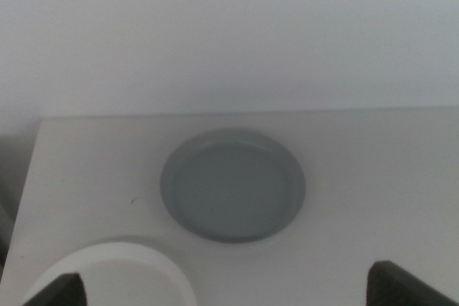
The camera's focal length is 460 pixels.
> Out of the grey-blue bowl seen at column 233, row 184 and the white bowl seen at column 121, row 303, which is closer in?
The white bowl.
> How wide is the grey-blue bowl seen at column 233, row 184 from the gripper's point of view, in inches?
7.4 in.
